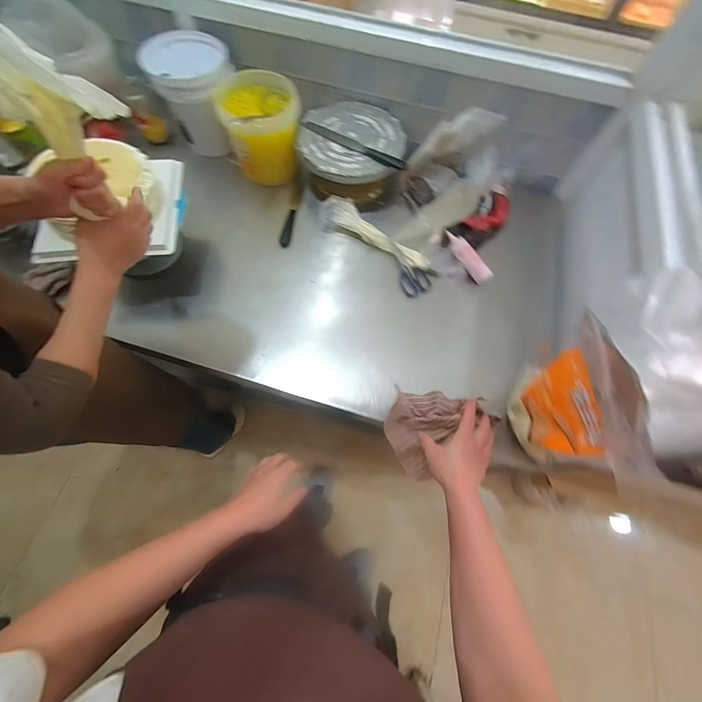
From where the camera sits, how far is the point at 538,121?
87.6cm

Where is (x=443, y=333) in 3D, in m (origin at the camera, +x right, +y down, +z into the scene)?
(0.223, -0.043, 0.768)

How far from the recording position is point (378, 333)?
2.546 ft

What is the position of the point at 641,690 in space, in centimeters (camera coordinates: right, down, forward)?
(103.6, 121.2, 114.0)

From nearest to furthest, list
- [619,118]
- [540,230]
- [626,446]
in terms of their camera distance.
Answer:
[626,446] < [619,118] < [540,230]

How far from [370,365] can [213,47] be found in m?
0.921

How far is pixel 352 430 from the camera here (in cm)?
138.3

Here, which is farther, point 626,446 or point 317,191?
point 317,191

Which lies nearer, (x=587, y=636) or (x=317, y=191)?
(x=317, y=191)

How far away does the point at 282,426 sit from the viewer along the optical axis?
58.01 inches

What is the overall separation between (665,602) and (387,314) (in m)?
1.649

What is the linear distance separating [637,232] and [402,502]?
116.1 centimetres

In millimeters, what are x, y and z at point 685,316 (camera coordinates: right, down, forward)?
(465, -48, 444)

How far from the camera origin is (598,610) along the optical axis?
1.248 meters

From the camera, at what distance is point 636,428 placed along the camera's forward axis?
0.419 meters

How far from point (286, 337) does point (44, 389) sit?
0.440 m

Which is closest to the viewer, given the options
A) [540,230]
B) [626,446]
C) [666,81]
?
[626,446]

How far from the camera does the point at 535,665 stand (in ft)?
1.005

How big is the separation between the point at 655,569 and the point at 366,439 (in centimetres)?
126.2

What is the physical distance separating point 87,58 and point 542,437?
1.399m

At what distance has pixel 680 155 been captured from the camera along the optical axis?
617 mm

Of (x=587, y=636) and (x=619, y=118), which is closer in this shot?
(x=619, y=118)

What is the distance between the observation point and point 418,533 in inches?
50.40
